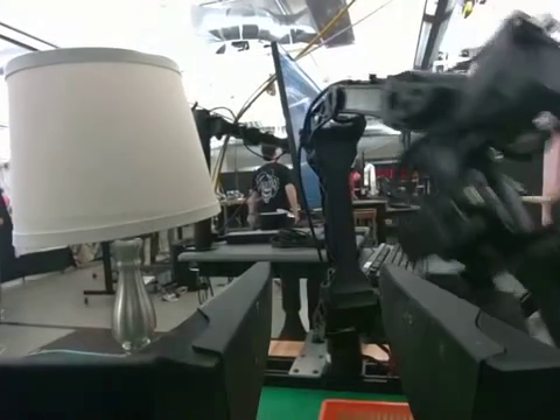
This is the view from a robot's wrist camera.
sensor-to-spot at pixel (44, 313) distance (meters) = 3.852
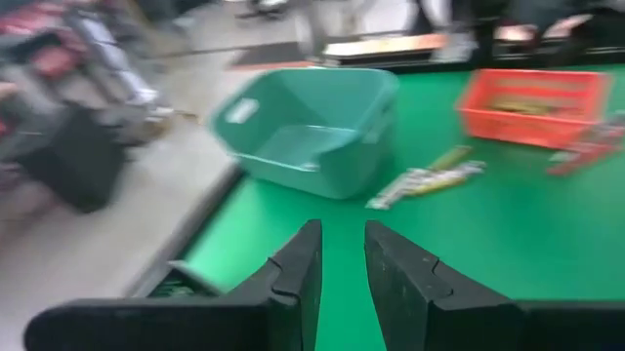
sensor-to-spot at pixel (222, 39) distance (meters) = 4.215
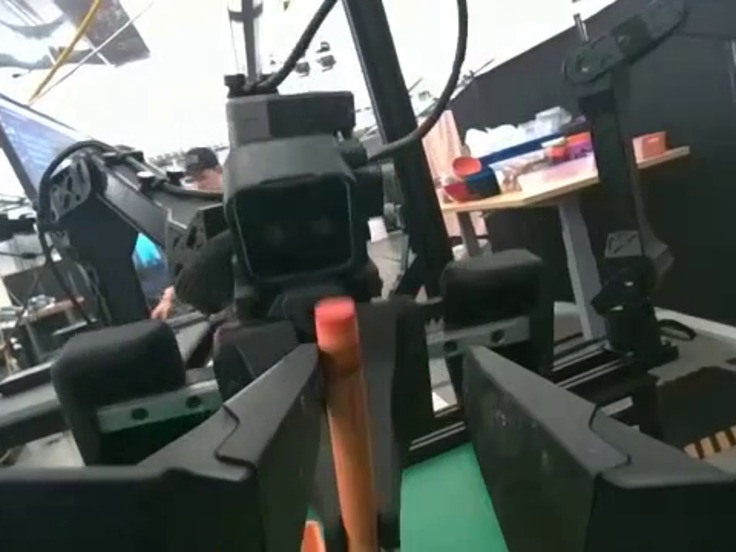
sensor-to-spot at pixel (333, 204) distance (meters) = 0.190
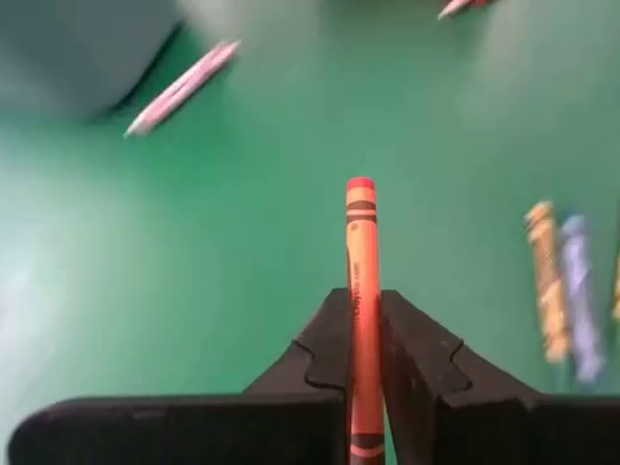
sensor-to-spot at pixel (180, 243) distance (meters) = 0.265
